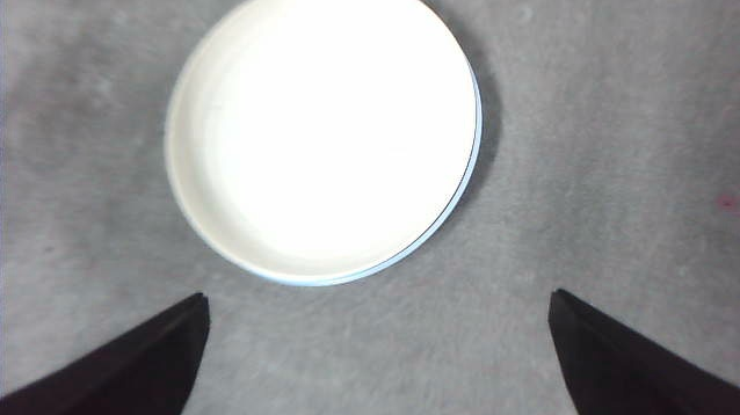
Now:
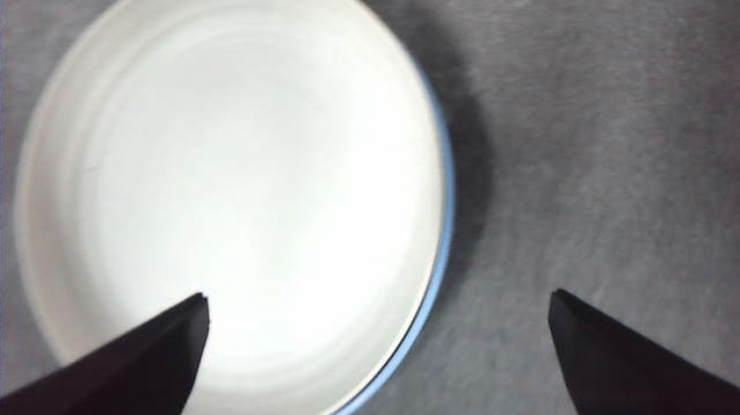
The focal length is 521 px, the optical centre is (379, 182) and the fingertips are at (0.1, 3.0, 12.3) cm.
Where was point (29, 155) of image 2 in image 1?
[177, 102]
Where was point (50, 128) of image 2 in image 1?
[191, 83]
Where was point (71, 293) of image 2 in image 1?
[199, 190]
